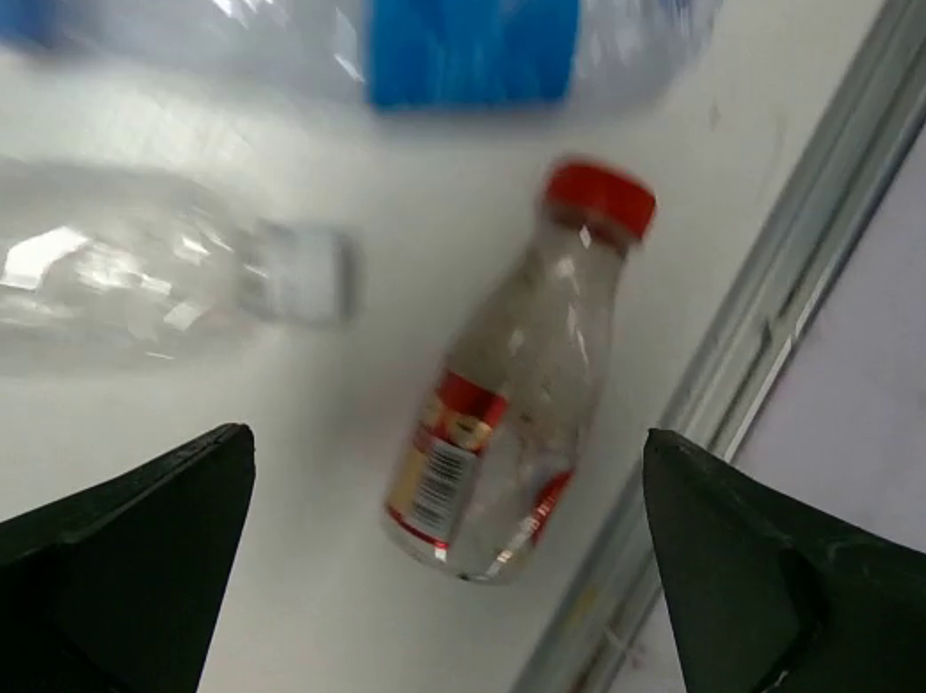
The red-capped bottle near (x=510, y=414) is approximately 5.7 cm in width.
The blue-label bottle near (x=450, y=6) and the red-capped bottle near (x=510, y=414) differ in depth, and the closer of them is the blue-label bottle.
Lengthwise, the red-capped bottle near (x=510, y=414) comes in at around 14.9 cm.
